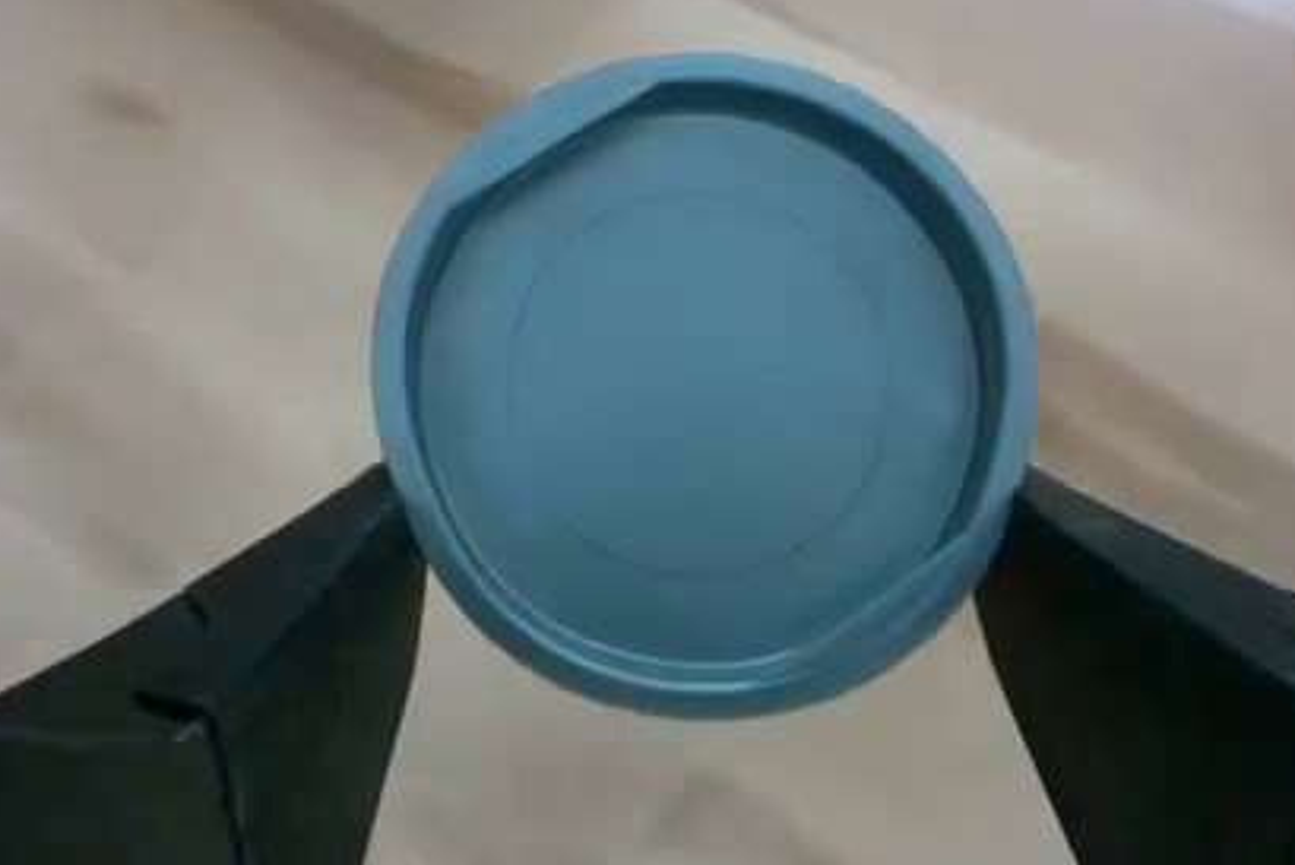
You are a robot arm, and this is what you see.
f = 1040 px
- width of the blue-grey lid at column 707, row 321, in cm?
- It's about 6.4 cm across.
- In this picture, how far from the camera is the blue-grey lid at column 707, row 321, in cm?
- 10.5 cm from the camera.
